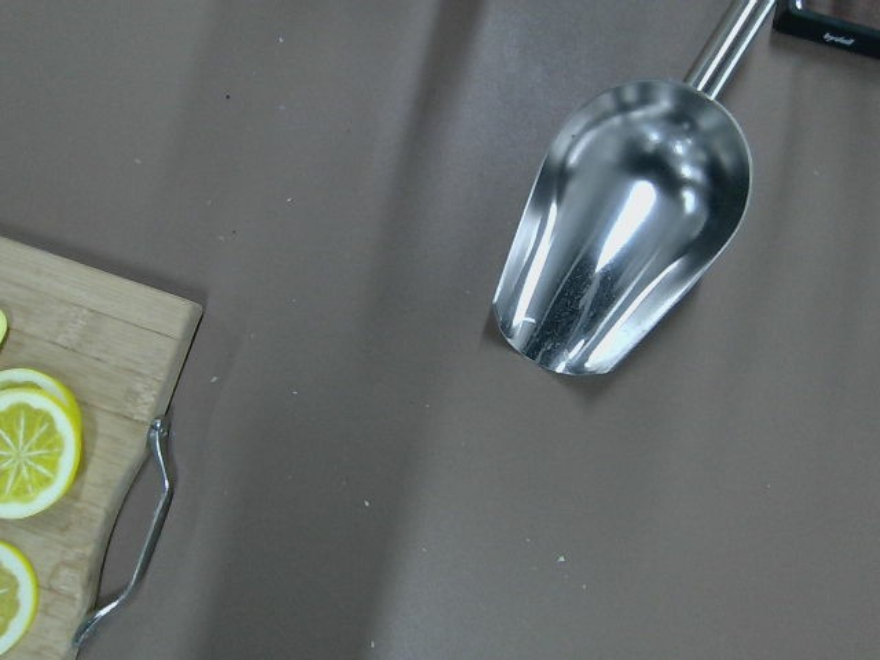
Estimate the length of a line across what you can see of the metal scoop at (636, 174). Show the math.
True span ≈ 9.5 cm
Edges: (555, 138), (738, 220)
Span in pixels = √((738 − 555)² + (220 − 138)²) = 201 px
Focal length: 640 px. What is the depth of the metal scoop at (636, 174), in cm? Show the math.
Distance = focal length × true span ÷ span in pixels = 640 × 9.5 ÷ 201 = 30.2 cm
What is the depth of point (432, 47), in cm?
35.4
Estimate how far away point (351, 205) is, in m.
0.345
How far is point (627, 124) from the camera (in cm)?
30.7
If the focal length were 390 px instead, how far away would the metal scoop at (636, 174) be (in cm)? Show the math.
Distance = focal length × true span ÷ span in pixels = 390 × 9.5 ÷ 201 = 18.4 cm
